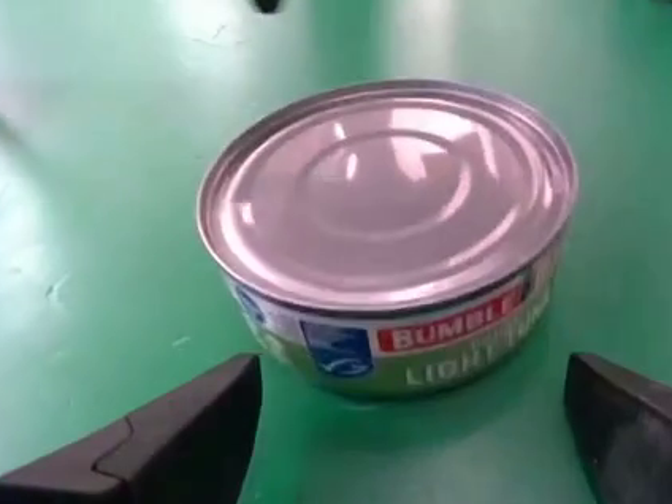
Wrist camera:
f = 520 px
**Horizontal and vertical move so the jaws point at the silver-lidded can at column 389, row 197? (in inches)**
0.3 inches to the left; 1.4 inches up

**How far ahead along the tool axis is the silver-lidded can from the TCP? (in inches)**
0.5 inches

